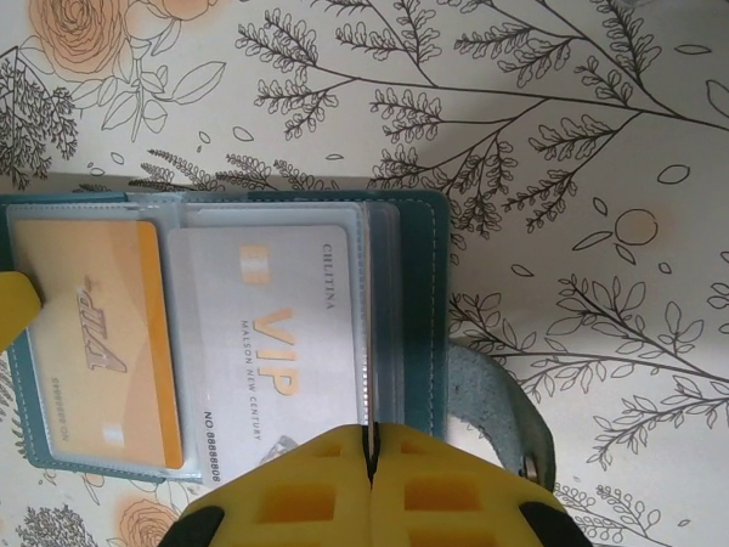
Input: Tell me by how much the white card at [276, 342] is farther from the camera than the surface at [506, 62].
Output: Depth-wise, the white card at [276, 342] exceeds the surface at [506, 62] by 23 millimetres.
Input: How far away from the viewer does the surface at [331, 491] sit?
Output: The image puts the surface at [331, 491] at a depth of 70 millimetres.
Input: Give me the depth of the tan-yellow card at [94, 342].
Output: The camera is separated from the tan-yellow card at [94, 342] by 158 millimetres.
